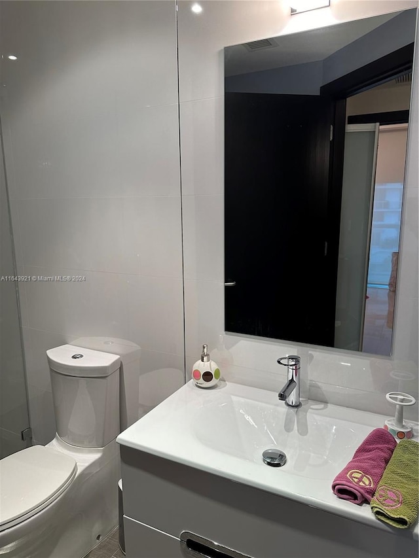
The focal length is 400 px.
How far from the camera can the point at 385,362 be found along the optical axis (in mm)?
1202

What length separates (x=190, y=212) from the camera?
4.76 ft

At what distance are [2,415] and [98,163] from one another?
1.21 metres

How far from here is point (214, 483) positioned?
3.29 ft

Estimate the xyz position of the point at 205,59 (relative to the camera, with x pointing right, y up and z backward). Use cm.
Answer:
(-1, 74, -135)

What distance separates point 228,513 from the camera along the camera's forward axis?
100 centimetres

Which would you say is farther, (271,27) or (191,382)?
(191,382)

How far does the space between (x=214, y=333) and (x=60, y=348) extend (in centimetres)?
73

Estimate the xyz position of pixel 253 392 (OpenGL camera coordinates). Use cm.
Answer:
(15, -39, -139)

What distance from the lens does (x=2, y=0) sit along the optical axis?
5.27ft

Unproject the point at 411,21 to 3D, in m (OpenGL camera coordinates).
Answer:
(0.53, 0.68, -1.06)

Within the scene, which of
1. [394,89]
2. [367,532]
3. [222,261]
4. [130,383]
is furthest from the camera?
[130,383]

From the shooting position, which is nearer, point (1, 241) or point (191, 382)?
point (191, 382)

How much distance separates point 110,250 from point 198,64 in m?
0.76

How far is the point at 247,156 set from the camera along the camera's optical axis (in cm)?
134

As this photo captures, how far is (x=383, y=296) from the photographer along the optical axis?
1179mm

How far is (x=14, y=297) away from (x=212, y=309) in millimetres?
939

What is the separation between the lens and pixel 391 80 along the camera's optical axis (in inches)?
43.4

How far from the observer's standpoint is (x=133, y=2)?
1430 mm

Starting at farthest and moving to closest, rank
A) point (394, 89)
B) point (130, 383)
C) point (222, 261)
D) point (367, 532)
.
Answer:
point (130, 383) > point (222, 261) > point (394, 89) > point (367, 532)

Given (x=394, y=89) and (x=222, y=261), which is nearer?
(x=394, y=89)

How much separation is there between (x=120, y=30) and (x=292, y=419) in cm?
149

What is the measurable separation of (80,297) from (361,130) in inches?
48.8
